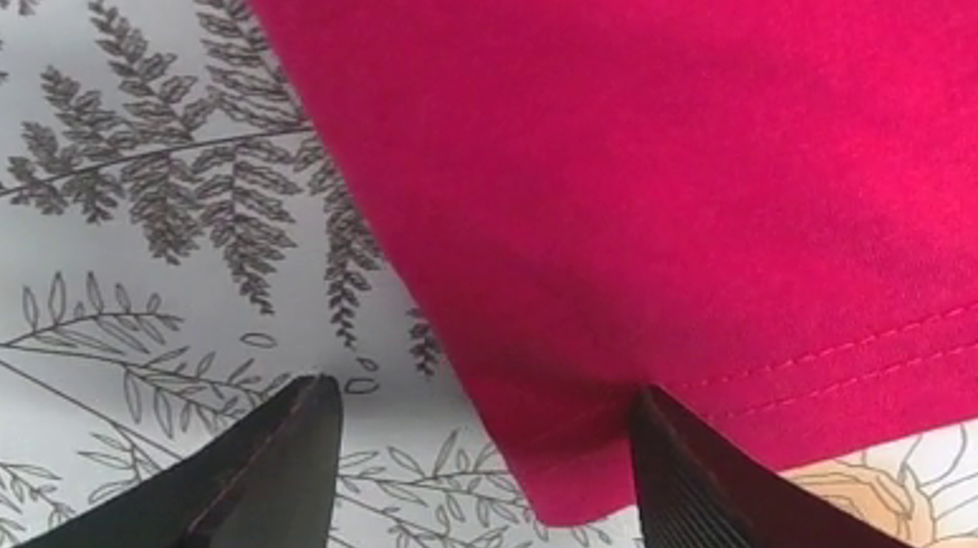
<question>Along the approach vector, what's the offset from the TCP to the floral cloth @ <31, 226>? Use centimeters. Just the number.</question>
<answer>1.2</answer>
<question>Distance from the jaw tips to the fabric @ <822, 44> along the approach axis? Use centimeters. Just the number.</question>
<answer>1.7</answer>
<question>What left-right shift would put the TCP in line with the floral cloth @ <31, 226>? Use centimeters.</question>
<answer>6.1 to the left</answer>
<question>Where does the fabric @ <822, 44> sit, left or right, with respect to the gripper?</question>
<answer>right</answer>
